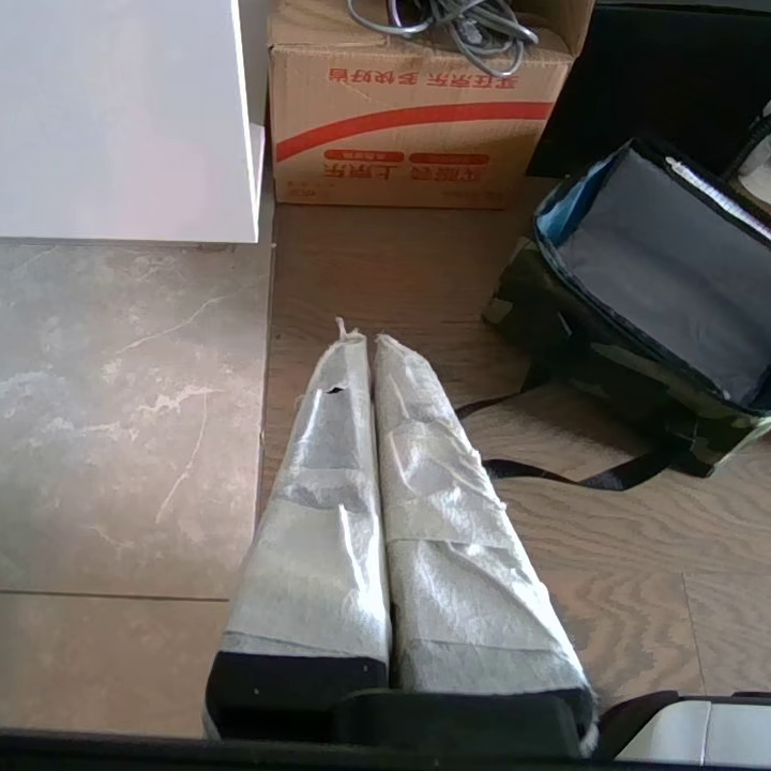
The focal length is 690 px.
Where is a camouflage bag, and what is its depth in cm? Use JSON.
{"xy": [675, 308], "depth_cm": 83.1}
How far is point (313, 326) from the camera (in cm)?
83.6
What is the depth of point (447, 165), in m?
0.830
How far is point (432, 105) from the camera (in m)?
0.742
